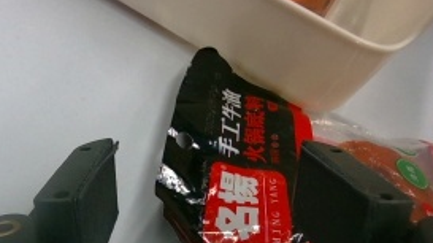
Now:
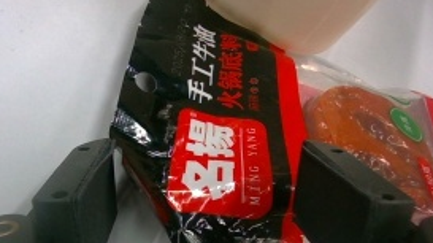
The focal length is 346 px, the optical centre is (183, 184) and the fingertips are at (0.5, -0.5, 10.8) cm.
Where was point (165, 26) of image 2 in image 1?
[199, 92]
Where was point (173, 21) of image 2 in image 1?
[205, 87]
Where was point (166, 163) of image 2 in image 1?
[201, 209]
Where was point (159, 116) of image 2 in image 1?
[196, 170]
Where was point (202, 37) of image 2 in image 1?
[229, 99]
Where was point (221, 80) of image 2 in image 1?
[246, 136]
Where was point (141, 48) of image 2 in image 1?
[180, 111]
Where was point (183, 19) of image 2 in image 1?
[213, 86]
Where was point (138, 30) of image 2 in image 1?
[177, 97]
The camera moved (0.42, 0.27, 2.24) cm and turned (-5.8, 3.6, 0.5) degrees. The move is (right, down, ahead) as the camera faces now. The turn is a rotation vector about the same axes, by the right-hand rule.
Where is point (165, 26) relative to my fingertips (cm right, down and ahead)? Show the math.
In image 1: (199, 92)
Lens distortion: small
Corrected for the turn = (199, 92) rotated by (5.8, -3.6, -0.5) degrees = (176, 53)
Shift in y = 53 − 26 = 27 px
Pixels from centre = 53 − 184 = -131 px
Depth = (focal length × move down − pixels from centre × move ahead) / shift = (346 × 0.27 − (-131) × 2.24) / 27 = (93.42 − (-293.44)) / 27 = 386.86 / 27 = 14.3 cm
Right of the camera = (x − centre x) × depth / focal length = (165 − 183) × 14.3 / 346 = -0.7 cm
Down from the camera = (y − centre y) × depth / focal length = (26 − 184) × 14.3 / 346 = -6.5 cm
Offset = (right, down, depth) − fingertips = (-0.7, -6.5, 14.3) − (0.5, -0.5, 10.8) = (-1.2, -6.0, 3.5) cm
Between the fingers? no
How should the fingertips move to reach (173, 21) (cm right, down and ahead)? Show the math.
In image 1: (205, 87)
Lens distortion: small
Corrected for the turn = (205, 87) rotated by (5.8, -3.6, -0.5) degrees = (183, 48)
Shift in y = 48 − 21 = 27 px
Pixels from centre = 48 − 184 = -136 px
Depth = (focal length × move down − pixels from centre × move ahead) / shift = (346 × 0.27 − (-136) × 2.24) / 27 = (93.42 − (-304.64)) / 27 = 398.06 / 27 = 14.7 cm
Right of the camera = (x − centre x) × depth / focal length = (173 − 183) × 14.7 / 346 = -0.4 cm
Down from the camera = (y − centre y) × depth / focal length = (21 − 184) × 14.7 / 346 = -6.9 cm
Offset = (right, down, depth) − fingertips = (-0.4, -6.9, 14.7) − (0.5, -0.5, 10.8) = (-0.9, -6.4, 3.9) cm
Between the fingers? no
